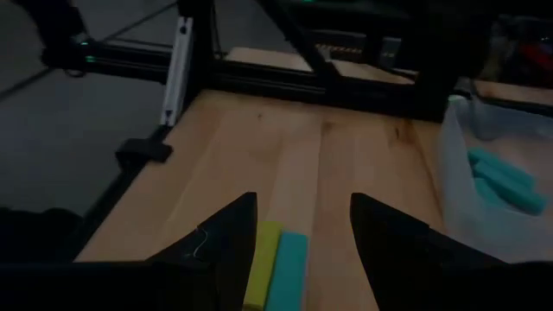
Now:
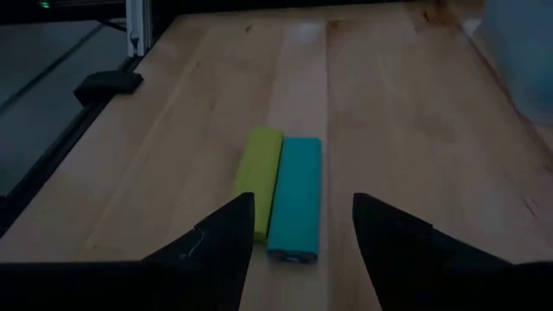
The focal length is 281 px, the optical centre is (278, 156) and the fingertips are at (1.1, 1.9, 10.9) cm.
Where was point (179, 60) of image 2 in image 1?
[202, 136]
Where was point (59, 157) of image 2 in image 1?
[103, 214]
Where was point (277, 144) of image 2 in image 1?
[276, 237]
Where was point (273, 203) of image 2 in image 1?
[269, 289]
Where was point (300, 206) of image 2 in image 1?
[288, 292]
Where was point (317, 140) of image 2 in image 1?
[304, 237]
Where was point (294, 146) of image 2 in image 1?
[288, 240]
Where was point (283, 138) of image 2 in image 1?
[281, 232]
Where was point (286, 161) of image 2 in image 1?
[282, 254]
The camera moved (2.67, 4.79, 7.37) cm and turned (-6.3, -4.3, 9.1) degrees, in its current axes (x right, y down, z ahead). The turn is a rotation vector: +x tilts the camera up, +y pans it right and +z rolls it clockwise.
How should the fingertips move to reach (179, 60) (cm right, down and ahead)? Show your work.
Same point in image 1: (202, 136)
Lens distortion: small
With the camera's turn undone = (202, 136) rotated by (6.3, 4.3, -9.1) degrees = (219, 116)
Parallax in y = 116 - 60 = 56 px
Pixels from centre = 116 - 156 = -40 px
Depth = (focal length * move down - pixels from centre * move ahead) / parallax = (281 * 4.79 - (-40) * 7.37) / 56 = (1345.99 - (-294.8)) / 56 = 1640.79 / 56 = 29.3 cm
Right of the camera = (x - centre x) * depth / focal length = (179 - 278) * 29.3 / 281 = -10.3 cm
Down from the camera = (y - centre y) * depth / focal length = (60 - 156) * 29.3 / 281 = -10.0 cm
Offset = (right, down, depth) - fingertips = (-10.3, -10.0, 29.3) - (1.1, 1.9, 10.9) = (-11.4, -11.9, 18.4) cm
Between the fingers? no
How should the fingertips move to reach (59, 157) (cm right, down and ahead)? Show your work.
Same point in image 1: (103, 214)
Lens distortion: small
With the camera's turn undone = (103, 214) rotated by (6.3, 4.3, -9.1) degrees = (142, 204)
Parallax in x = 142 - 59 = 83 px
Pixels from centre = 142 - 278 = -136 px
Depth = (focal length * move right - pixels from centre * move ahead) / parallax = (281 * 2.67 - (-136) * 7.37) / 83 = (750.27 - (-1002.32)) / 83 = 1752.59 / 83 = 21.1 cm
Right of the camera: about -16.7 cm
Down from the camera: about 0.1 cm
Offset = (right, down, depth) - fingertips = (-16.7, 0.1, 21.1) - (1.1, 1.9, 10.9) = (-17.8, -1.8, 10.2) cm
Between the fingers? no
